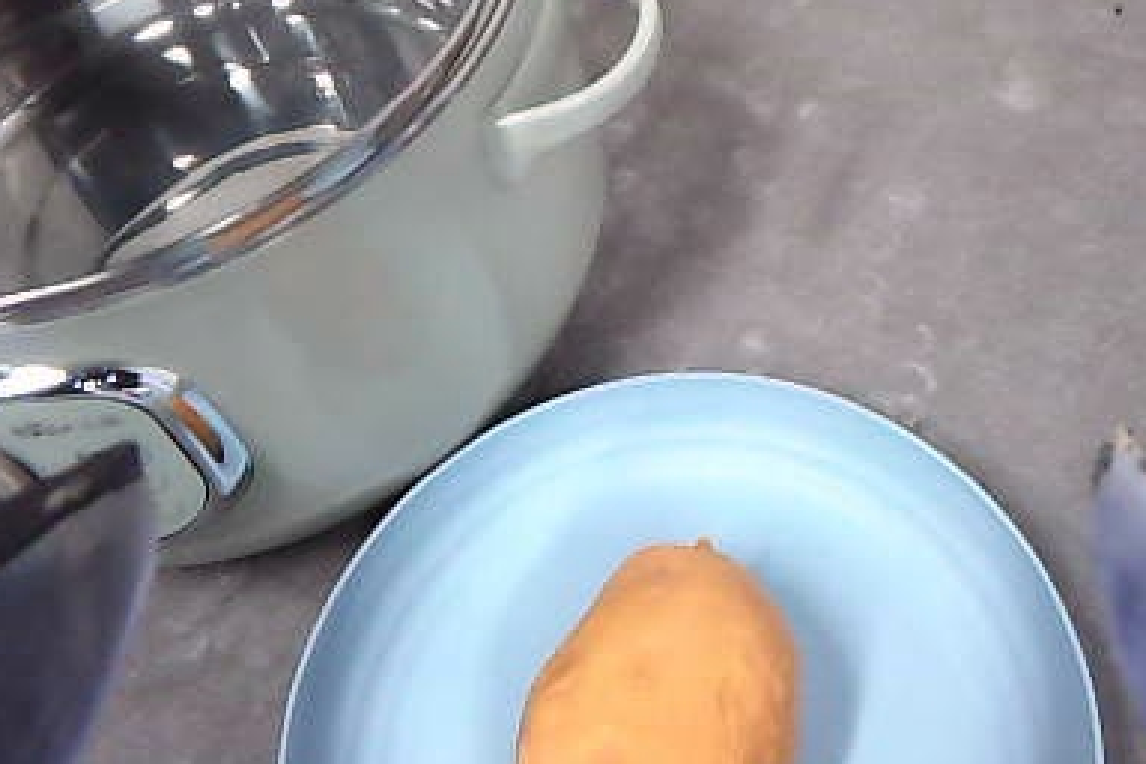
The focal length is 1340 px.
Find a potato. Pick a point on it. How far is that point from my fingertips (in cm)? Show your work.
Where the fingertips would meet: at (625, 479), depth ≈ 13.4 cm
Potato: at (658, 714), depth ≈ 29.7 cm
Ahead = object depth - fingertip depth = 29.7 - 13.4 = 16.3 cm
Right of the fingertips ≈ 0.7 cm
Down from the fingertips ≈ 8.3 cm
Total distance = √(ahead² + right² + down²) = √(16.3² + 0.7² + 8.3²) = 18.3 cm
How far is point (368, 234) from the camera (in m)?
0.324
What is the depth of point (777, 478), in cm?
38.7
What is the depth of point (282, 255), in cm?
31.2
